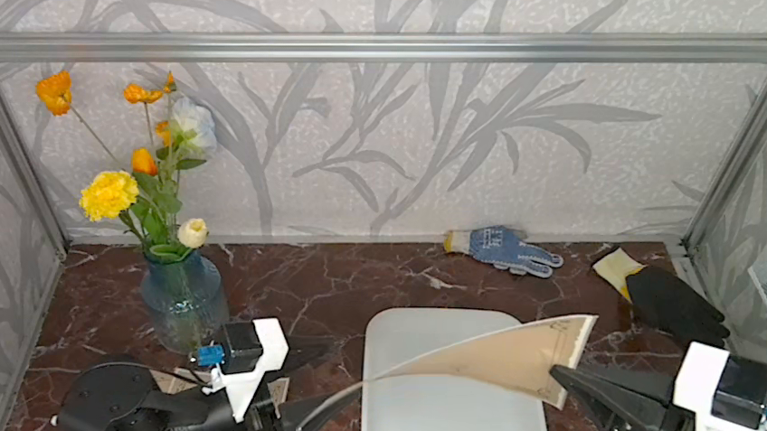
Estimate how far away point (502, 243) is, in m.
1.207
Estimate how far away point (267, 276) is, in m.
1.185
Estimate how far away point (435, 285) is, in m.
1.168
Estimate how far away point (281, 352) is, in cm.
50.2
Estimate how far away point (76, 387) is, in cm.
48.7
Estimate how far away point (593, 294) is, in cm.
116.5
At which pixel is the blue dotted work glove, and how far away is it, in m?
(501, 247), 1.206 m
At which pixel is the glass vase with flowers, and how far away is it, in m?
(185, 304), 0.994 m
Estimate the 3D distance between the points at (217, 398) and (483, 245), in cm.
77.4
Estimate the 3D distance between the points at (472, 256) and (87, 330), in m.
0.680
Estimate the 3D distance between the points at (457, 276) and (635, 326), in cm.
30.7
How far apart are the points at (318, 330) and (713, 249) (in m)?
0.748
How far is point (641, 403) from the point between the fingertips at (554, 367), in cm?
6.4
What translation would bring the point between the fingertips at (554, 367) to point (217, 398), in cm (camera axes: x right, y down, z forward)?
-25.7, 3.1, 5.5
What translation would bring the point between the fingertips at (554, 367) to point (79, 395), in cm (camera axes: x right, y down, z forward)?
-34.6, 2.0, -0.4
